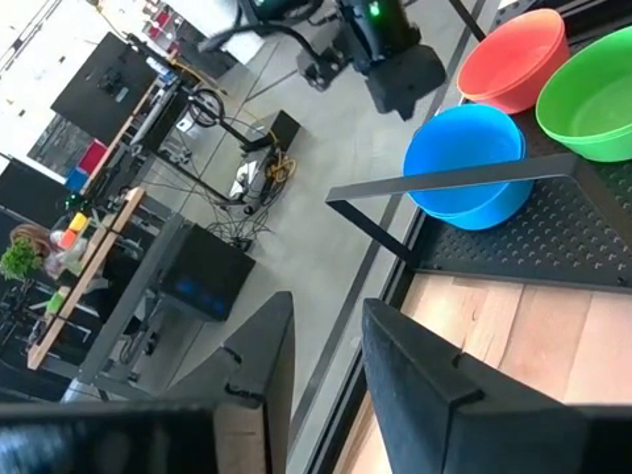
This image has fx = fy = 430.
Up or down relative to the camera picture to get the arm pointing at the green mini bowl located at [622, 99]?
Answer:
up
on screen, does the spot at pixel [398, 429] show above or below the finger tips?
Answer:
below
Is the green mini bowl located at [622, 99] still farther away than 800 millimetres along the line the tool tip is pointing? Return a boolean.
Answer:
false
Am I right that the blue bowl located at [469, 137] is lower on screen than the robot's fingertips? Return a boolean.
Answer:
false
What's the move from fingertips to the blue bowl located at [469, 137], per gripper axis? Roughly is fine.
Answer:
right: 185 millimetres, up: 3 millimetres and forward: 381 millimetres
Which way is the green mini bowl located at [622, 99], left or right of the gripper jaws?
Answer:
right
